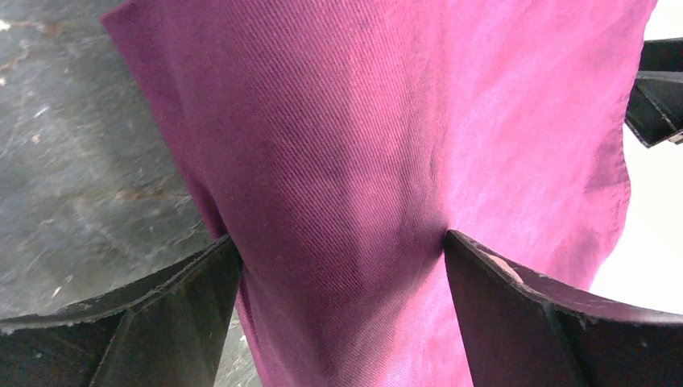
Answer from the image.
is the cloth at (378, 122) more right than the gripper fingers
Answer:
Yes
